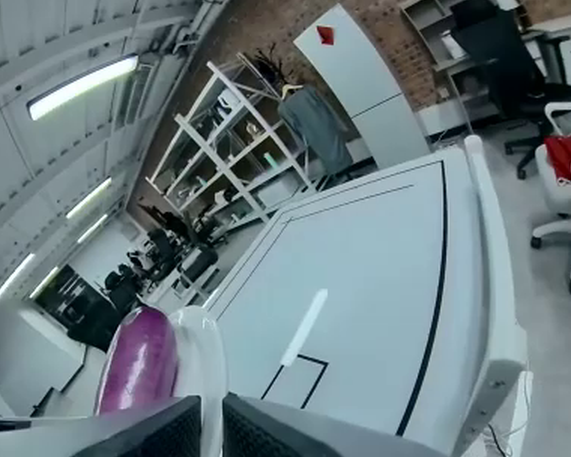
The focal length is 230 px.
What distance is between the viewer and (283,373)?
263 millimetres

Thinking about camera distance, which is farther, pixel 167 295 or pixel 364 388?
pixel 167 295

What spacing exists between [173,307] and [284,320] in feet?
8.110

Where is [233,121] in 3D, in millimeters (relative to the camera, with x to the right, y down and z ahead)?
(-555, -1314, 2704)

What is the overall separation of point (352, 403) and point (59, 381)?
6343 millimetres

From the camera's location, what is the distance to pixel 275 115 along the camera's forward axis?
2739mm

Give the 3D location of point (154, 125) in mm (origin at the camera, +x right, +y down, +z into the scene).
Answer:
(-2197, -1995, 3638)

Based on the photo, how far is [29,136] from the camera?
1408 mm

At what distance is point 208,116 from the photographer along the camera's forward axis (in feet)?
10.027

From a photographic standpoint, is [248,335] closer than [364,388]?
No

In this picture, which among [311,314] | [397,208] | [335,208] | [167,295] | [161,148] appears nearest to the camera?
[311,314]

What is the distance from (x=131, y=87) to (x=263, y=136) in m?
1.782

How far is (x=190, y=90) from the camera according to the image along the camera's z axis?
2995mm

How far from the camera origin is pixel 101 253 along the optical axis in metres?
3.707

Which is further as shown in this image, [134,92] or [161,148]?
[161,148]

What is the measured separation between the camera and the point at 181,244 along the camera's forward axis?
12.197ft

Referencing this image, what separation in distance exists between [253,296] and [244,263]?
0.578ft

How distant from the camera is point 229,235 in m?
3.996

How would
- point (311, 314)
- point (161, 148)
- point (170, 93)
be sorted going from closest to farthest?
point (311, 314) → point (170, 93) → point (161, 148)

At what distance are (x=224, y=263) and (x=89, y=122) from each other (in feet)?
8.948

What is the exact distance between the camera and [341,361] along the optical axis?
0.242 m

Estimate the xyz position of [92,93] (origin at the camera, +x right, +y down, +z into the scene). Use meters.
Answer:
(-2.041, -1.763, 1.970)

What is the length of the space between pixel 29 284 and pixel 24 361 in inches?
72.89
